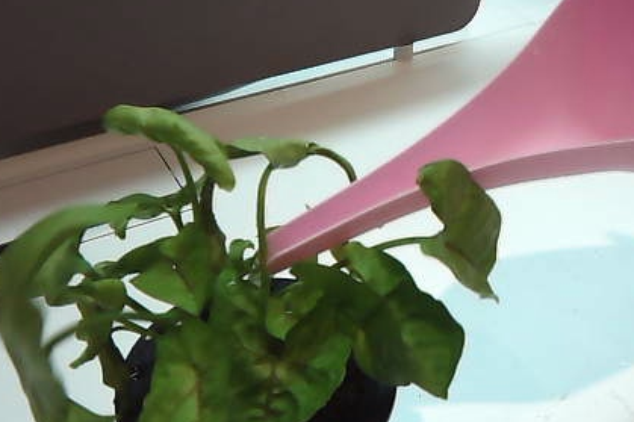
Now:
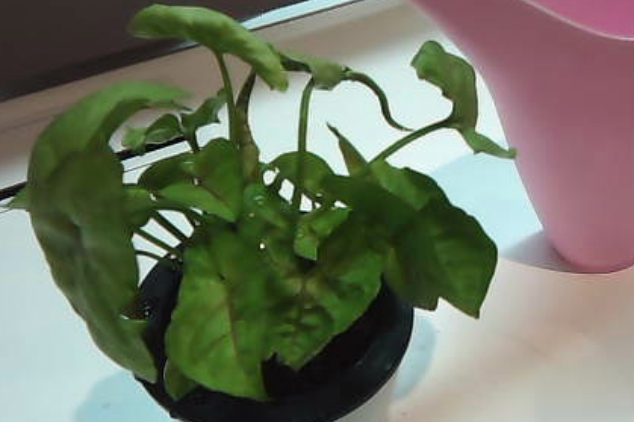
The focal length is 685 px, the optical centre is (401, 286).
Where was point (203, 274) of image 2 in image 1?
[175, 360]
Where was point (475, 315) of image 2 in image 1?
[444, 396]
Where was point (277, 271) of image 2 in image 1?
[247, 356]
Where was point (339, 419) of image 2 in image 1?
out of view
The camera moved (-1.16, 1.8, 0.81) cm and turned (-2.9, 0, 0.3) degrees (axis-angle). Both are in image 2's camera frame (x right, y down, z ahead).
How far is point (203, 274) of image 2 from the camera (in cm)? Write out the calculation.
Same point in image 1: (175, 360)
Lens distortion: small
Without the rotation = (175, 360) rotated by (2.9, 0, -0.3) degrees = (176, 326)
Disparity in y = 326 - 274 = 52 px
Pixels from centre = 326 - 286 = 40 px
Depth = (focal length * move down - pixels from centre * move ahead) / disparity = (685 * 1.8 - 40 * 0.81) / 52 = (1233 - 32.4) / 52 = 1200.6 / 52 = 23.1 cm
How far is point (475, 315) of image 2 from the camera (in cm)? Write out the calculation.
Same point in image 1: (444, 396)
Lens distortion: small
Without the rotation = (444, 396) rotated by (2.9, 0, -0.3) degrees = (444, 360)
Disparity in y = 360 - 315 = 45 px
Pixels from centre = 360 - 286 = 74 px
Depth = (focal length * move down - pixels from centre * move ahead) / disparity = (685 * 1.8 - 74 * 0.81) / 45 = (1233 - 59.94) / 45 = 1173.06 / 45 = 26.1 cm
